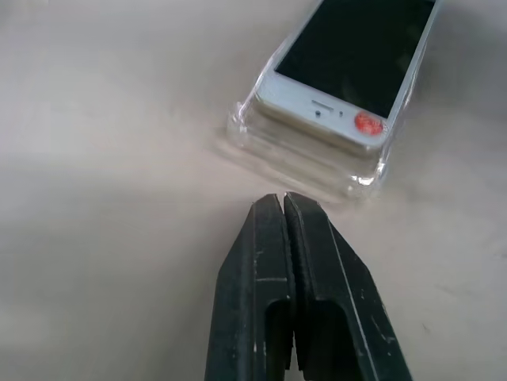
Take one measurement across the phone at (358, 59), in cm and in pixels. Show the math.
Actual size ≈ 5.2 cm
Endpoints: (294, 32), (413, 83)
Size in the image = sqrt((413 - 294)^2 + (83 - 32)^2) = 129 px
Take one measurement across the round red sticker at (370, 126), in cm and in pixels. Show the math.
Actual size ≈ 1.0 cm
Endpoints: (355, 118), (381, 132)
Size in the image = sqrt((381 - 355)^2 + (132 - 118)^2) = 30 px
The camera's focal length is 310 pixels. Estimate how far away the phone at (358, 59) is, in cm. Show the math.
Distance = focal length * actual size / size in the image = 310 * 5.2 / 129 = 12.5 cm
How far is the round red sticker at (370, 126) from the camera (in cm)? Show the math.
Distance = focal length * actual size / size in the image = 310 * 1.0 / 30 = 10.3 cm
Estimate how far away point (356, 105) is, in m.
0.11
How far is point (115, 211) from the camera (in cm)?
9.9
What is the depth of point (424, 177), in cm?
11.2
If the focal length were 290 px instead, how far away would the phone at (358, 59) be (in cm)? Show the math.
Distance = focal length * actual size / size in the image = 290 * 5.2 / 129 = 11.7 cm
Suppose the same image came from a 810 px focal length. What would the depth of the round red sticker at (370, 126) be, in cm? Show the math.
Distance = focal length * actual size / size in the image = 810 * 1.0 / 30 = 27.0 cm
